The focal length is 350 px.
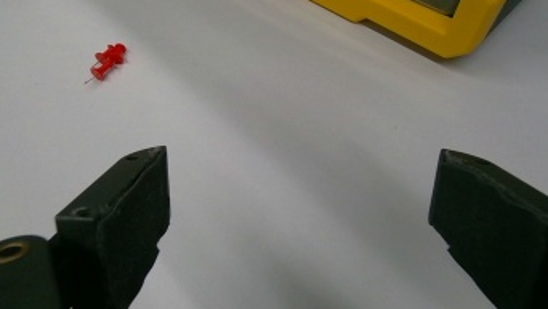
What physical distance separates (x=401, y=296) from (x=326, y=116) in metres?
0.098

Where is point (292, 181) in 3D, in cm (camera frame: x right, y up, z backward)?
(0.9, -1.4, -17.6)

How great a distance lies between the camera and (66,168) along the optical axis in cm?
18.8

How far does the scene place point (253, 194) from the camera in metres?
0.173

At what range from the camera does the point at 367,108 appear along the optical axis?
0.199 m

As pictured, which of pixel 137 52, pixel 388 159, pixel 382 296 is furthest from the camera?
pixel 137 52

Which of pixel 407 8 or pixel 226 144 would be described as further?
pixel 407 8

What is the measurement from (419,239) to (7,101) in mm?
255

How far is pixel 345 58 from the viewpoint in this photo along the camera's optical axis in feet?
0.727

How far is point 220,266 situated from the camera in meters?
0.155

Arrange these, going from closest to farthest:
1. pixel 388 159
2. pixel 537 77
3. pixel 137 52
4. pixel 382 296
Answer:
pixel 382 296
pixel 388 159
pixel 537 77
pixel 137 52

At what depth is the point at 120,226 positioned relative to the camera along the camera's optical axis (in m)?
0.070

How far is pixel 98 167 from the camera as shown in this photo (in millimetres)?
187

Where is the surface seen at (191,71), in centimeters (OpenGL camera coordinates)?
(-5.4, 5.4, -22.3)

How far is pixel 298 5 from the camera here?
0.834 ft

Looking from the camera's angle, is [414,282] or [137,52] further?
[137,52]

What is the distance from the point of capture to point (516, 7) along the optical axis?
24.5cm

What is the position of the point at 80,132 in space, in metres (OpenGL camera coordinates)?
(-0.114, 0.013, -0.201)

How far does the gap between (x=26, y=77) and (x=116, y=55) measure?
6.4cm

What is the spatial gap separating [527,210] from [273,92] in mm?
156

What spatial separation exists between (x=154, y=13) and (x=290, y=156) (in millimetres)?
167

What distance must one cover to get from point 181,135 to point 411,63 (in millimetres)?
147
